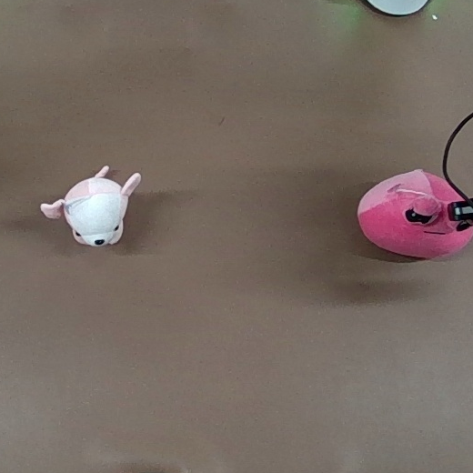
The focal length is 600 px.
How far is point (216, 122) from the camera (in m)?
1.196
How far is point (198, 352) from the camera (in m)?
1.037
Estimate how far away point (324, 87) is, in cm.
121.8
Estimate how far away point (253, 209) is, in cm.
112.8
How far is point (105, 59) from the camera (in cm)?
124.5
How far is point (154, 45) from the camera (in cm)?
124.9
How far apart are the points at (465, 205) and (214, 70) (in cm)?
57.6
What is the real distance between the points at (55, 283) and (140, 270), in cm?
15.5
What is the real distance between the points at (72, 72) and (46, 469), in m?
0.753
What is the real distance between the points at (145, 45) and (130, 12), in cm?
9.2
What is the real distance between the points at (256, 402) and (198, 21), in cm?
77.2
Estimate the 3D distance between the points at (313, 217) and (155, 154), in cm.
32.1
